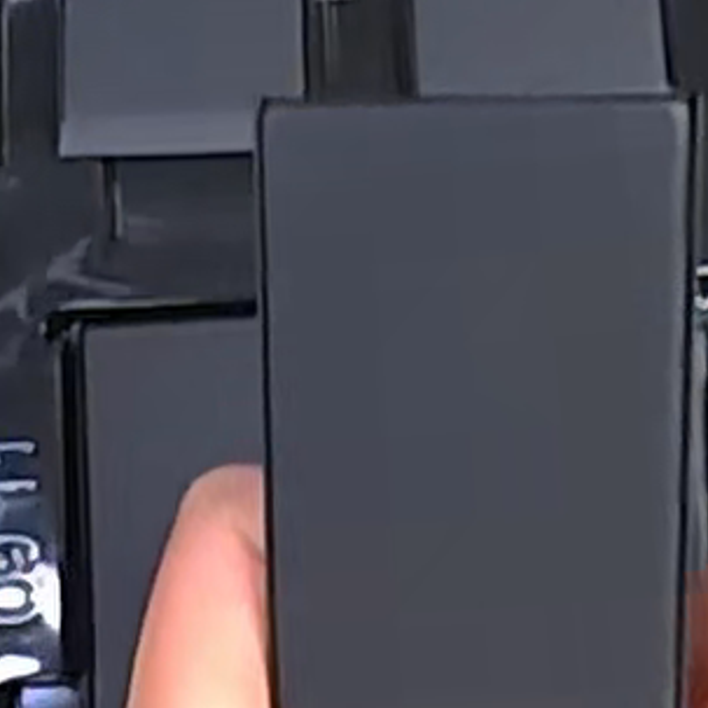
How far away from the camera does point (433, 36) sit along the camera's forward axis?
281mm

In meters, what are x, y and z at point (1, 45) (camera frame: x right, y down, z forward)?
(-0.061, -0.053, 0.277)

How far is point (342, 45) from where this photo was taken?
282mm

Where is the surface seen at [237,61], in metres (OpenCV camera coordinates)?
(-0.020, -0.050, 0.279)

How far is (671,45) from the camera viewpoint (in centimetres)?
28.2

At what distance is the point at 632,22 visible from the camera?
0.923ft

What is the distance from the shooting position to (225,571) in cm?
18.2

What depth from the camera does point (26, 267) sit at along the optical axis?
0.888 feet

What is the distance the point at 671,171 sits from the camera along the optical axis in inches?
6.45

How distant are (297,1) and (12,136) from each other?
0.055m

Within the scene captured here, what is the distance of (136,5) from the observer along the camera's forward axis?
28.1 centimetres

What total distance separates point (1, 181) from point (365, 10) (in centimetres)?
7.0

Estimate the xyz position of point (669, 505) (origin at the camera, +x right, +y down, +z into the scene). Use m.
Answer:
(0.032, 0.015, 0.173)

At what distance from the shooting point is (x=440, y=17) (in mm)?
282
